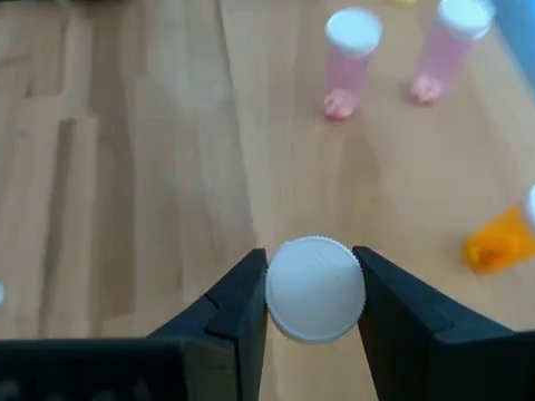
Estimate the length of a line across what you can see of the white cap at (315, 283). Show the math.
Physical size ~ 2.6 cm
Opposite edges: (315, 237), (315, 342)
Size in pixels = 342 - 237 = 105 px
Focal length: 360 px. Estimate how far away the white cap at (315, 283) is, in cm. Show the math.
Distance = focal length * physical size / size in pixels = 360 * 2.6 / 105 = 8.9 cm
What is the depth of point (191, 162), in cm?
38.6
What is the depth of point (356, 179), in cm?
21.3
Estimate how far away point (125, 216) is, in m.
0.36
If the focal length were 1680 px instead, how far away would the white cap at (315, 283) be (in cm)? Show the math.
Distance = focal length * physical size / size in pixels = 1680 * 2.6 / 105 = 41.6 cm
